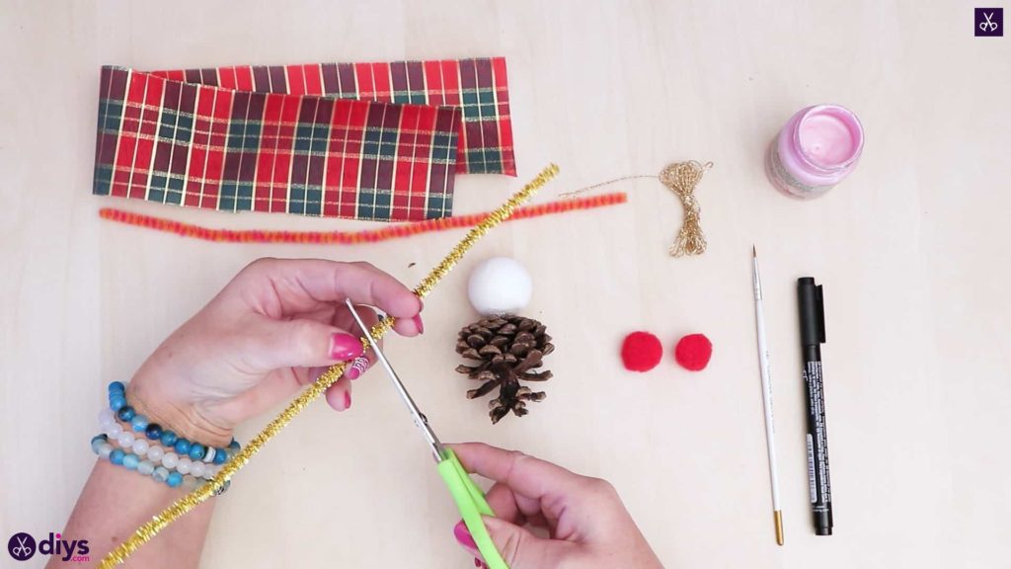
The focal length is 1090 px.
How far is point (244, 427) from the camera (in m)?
0.573
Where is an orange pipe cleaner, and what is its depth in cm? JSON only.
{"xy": [352, 237], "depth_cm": 59.0}
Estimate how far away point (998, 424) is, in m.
0.584
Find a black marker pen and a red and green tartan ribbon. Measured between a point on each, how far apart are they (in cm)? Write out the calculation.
Black marker pen: at (815, 402), depth ≈ 57.7 cm
Red and green tartan ribbon: at (303, 136), depth ≈ 59.4 cm
Difference across the image ≈ 31.0 cm
Depth difference = 59.4 − 57.7 = 1.7 cm
Straight-line distance = √(difference across the image² + depth difference²) = √(31.0² + 1.7²) = 31.0 cm
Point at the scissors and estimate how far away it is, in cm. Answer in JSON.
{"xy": [444, 463], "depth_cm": 48.9}
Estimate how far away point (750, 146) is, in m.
0.598
